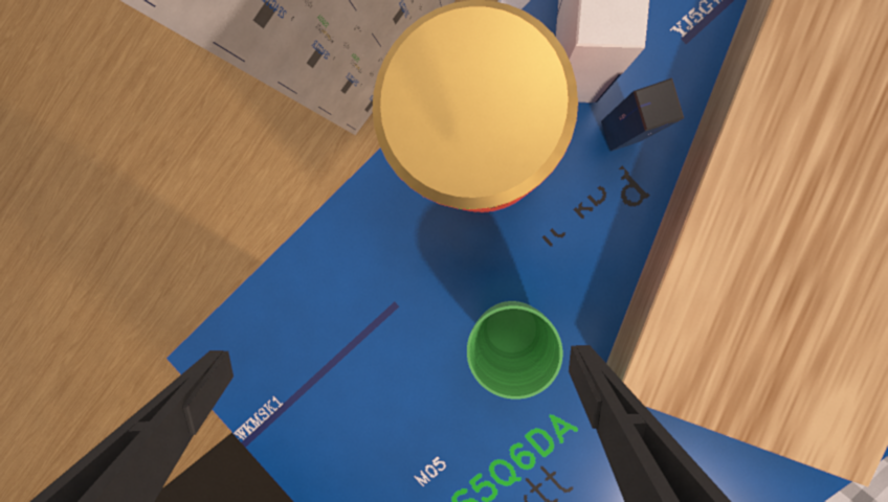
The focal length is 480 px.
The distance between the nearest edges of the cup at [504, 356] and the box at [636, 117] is 9.2 cm.
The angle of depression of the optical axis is 82°.
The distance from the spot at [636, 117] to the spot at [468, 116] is 8.8 cm.
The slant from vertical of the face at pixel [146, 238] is 90°.
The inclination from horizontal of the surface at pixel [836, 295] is 0°.
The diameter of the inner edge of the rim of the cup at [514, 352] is 4.3 cm.
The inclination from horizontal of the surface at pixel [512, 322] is 0°.
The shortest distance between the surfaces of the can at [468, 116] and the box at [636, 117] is 3.1 cm.
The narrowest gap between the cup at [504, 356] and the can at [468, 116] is 4.6 cm.
